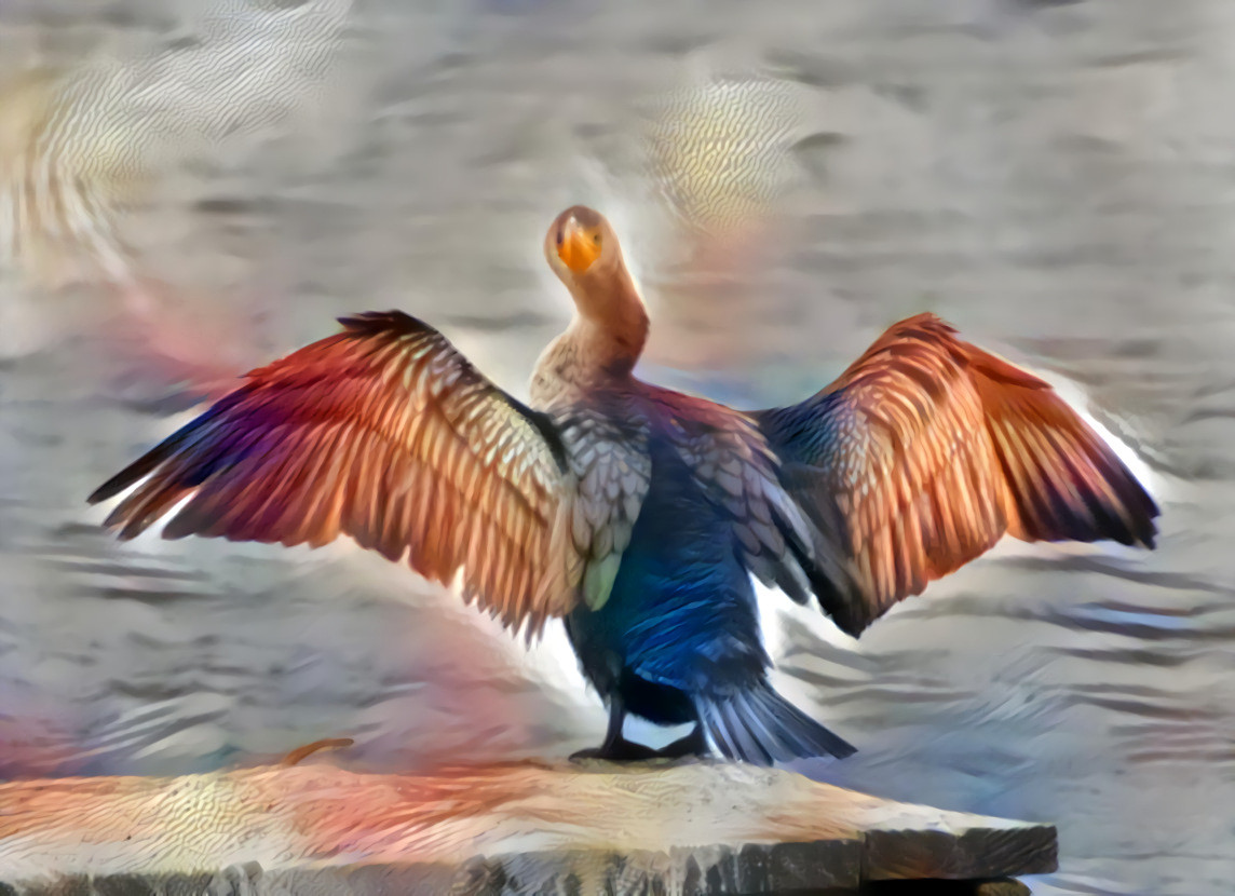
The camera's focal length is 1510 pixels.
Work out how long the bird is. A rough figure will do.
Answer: 1.1 m
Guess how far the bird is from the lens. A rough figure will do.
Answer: 1.6 m
